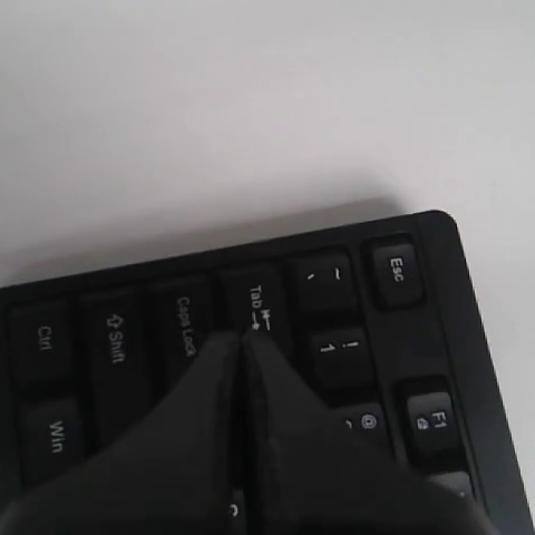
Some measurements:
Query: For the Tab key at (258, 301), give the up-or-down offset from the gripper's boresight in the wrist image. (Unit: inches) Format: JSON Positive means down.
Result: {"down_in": -0.3}
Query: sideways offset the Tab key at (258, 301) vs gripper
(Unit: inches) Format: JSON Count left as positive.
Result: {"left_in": -0.2}
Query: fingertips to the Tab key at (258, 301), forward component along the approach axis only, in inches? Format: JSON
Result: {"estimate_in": 1.3}
